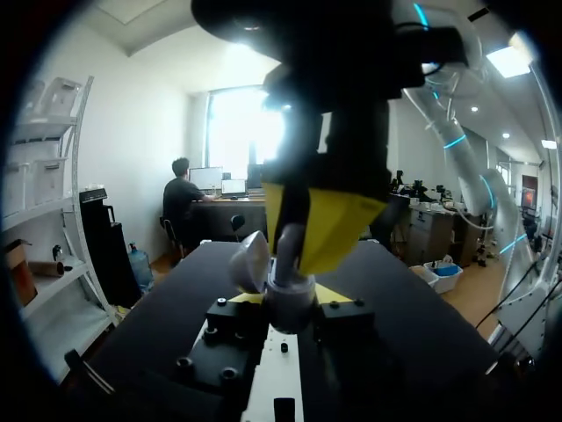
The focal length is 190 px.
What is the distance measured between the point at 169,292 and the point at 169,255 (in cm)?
221.4

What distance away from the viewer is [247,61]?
1.723m

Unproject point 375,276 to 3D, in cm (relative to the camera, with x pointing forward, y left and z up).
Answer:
(41.9, -22.0, -15.7)

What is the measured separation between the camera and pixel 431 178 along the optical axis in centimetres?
255.8

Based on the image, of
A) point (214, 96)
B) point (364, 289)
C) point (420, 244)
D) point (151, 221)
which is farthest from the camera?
point (214, 96)

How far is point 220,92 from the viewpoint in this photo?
2448mm

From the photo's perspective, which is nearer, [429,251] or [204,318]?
[204,318]

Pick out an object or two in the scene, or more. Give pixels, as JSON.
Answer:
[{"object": "pale earbud case", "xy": [251, 263]}]

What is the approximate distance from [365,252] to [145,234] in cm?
225.9

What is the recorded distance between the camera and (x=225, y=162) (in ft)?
8.931

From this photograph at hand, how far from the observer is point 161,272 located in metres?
1.630

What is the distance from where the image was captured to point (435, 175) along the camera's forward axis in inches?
100.06

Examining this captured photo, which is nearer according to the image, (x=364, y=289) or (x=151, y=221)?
(x=364, y=289)

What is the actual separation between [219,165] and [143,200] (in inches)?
53.80

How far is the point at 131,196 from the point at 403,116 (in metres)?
4.072

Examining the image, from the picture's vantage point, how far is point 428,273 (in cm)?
110.3

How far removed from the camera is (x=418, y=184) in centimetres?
162.3

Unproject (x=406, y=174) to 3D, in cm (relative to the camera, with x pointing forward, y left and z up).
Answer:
(260.1, -195.7, 68.1)
